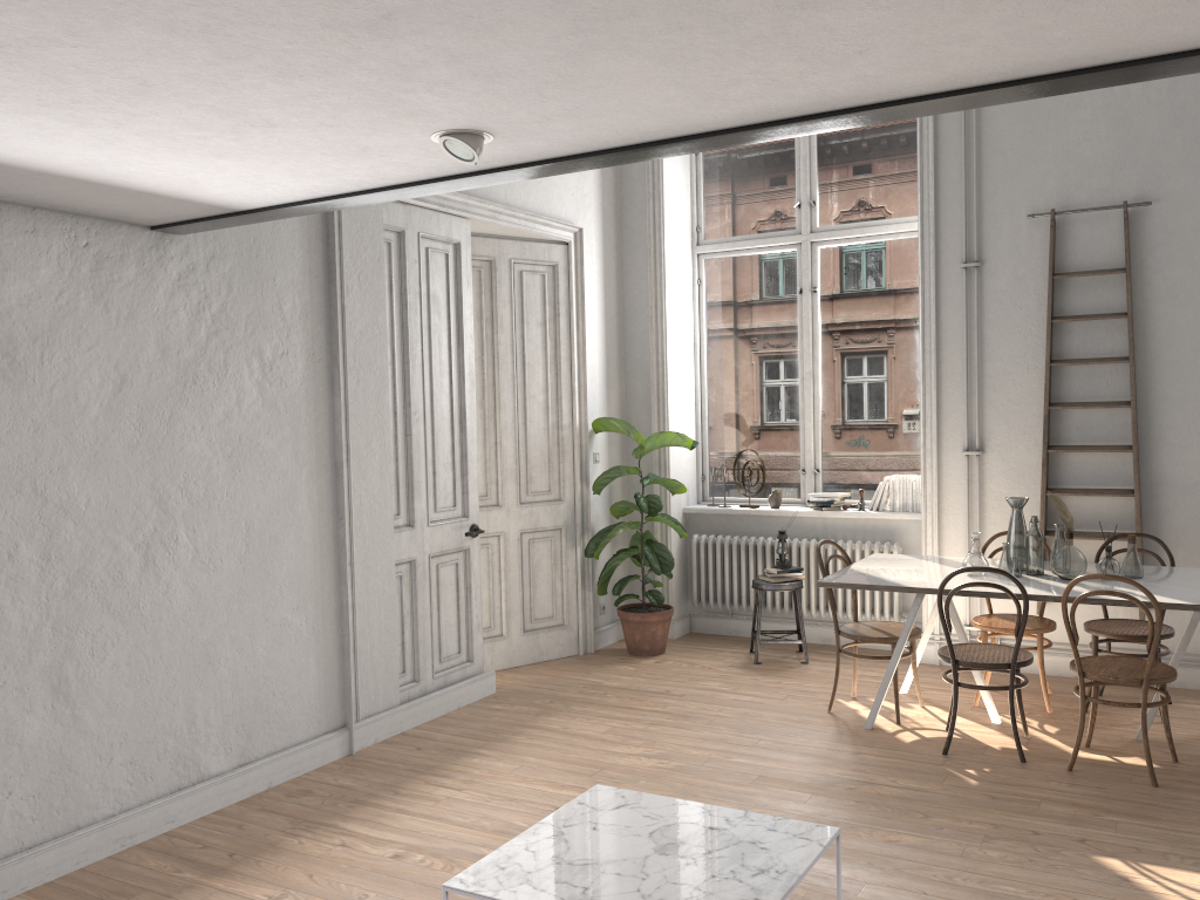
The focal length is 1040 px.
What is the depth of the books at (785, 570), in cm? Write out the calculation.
Edge pixels: (763, 570), (803, 569)
Actual span ~ 26.9 cm
Span in the image = sqrt((803 - 763)**2 + (570 - 569)**2) = 40 px
Depth = focal length * actual span / span in the image = 1040 * 26.9 / 40 = 699.4 cm
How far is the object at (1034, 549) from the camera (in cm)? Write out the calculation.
Edge pixels: (1034, 515), (1036, 575)
Actual span ~ 30.8 cm
Span in the image = sqrt((1036 - 1034)**2 + (575 - 515)**2) = 60 px
Depth = focal length * actual span / span in the image = 1040 * 30.8 / 60 = 533.9 cm
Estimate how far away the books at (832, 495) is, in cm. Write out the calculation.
Edge pixels: (807, 497), (851, 495)
Actual span ~ 30.6 cm
Span in the image = sqrt((851 - 807)**2 + (497 - 495)**2) = 44 px
Depth = focal length * actual span / span in the image = 1040 * 30.6 / 44 = 723.3 cm
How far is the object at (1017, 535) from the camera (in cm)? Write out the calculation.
Edge pixels: (1017, 496), (1016, 575)
Actual span ~ 41.1 cm
Span in the image = sqrt((1017 - 1016)**2 + (575 - 496)**2) = 79 px
Depth = focal length * actual span / span in the image = 1040 * 41.1 / 79 = 541.1 cm
